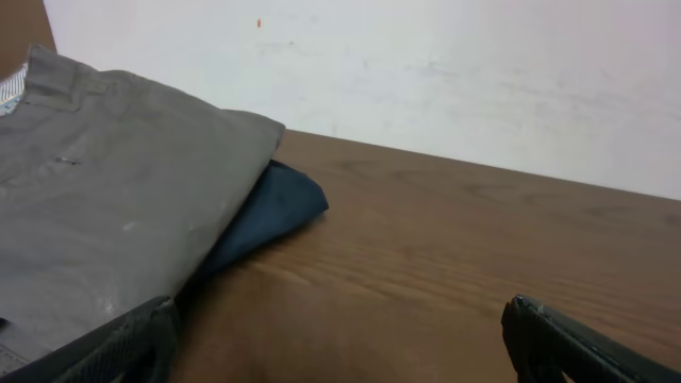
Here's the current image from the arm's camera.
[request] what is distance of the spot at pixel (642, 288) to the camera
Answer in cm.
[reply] 38.5
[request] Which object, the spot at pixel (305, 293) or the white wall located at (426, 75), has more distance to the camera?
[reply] white wall located at (426, 75)
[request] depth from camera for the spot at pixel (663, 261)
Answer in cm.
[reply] 43.9
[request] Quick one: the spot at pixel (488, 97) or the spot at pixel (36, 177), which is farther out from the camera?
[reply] spot at pixel (488, 97)
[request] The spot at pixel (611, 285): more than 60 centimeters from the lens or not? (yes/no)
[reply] No
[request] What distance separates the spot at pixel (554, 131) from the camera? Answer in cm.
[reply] 57.7
